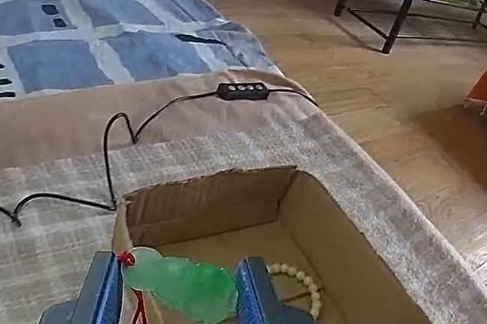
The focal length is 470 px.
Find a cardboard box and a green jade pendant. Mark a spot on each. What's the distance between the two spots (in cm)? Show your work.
Cardboard box: at (351, 273), depth ≈ 34.1 cm
Green jade pendant: at (189, 288), depth ≈ 11.4 cm
Difference in the image plane ≈ 14.8 cm
Depth difference = 34.1 - 11.4 = 22.7 cm
Distance = sqrt(difference in the image plane^2 + depth difference^2) = sqrt(14.8^2 + 22.7^2) = 27.1 cm
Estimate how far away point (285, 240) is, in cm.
39.6
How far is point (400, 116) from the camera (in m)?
1.329
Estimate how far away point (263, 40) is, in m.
1.518
